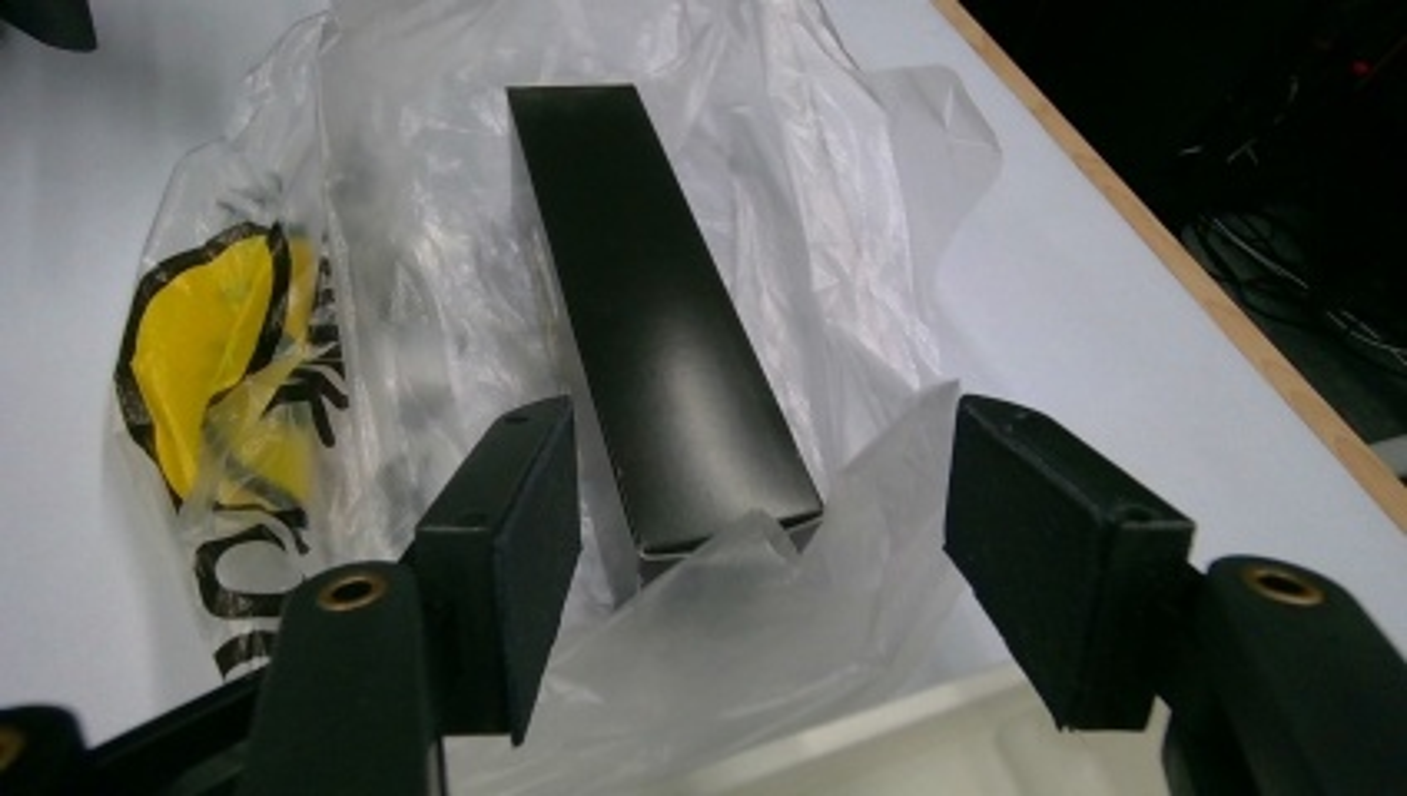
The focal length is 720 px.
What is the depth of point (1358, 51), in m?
1.449
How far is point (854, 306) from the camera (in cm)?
26.8
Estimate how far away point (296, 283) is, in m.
0.230
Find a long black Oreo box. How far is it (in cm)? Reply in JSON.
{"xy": [701, 446], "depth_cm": 17.9}
